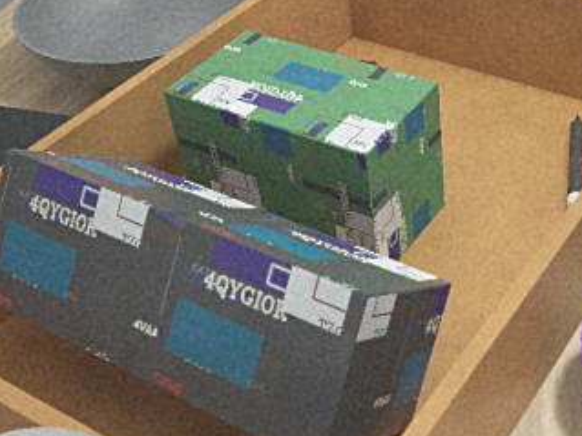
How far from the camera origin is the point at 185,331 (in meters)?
0.399

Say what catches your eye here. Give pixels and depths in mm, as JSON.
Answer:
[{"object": "box", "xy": [214, 300], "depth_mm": 391}, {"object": "pen", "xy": [575, 159], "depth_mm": 535}]

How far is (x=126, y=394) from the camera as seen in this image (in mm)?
466

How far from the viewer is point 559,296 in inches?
16.30

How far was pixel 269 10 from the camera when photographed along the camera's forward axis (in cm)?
60.2

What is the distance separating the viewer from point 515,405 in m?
0.410

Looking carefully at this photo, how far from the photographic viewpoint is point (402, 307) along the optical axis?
1.243 feet

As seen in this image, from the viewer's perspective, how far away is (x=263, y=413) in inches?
14.87

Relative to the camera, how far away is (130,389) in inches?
18.43
